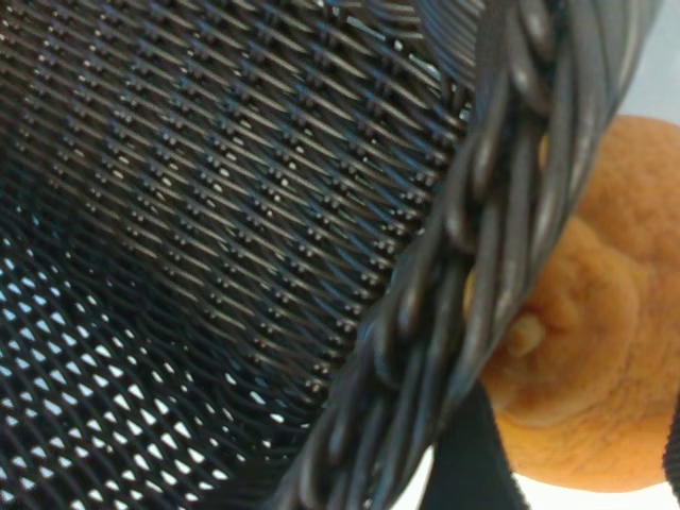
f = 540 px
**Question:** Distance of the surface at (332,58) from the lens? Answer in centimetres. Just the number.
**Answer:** 19.2

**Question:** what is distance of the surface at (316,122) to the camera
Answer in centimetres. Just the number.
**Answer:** 19.5

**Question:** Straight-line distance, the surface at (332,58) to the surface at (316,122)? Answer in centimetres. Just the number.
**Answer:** 2.2

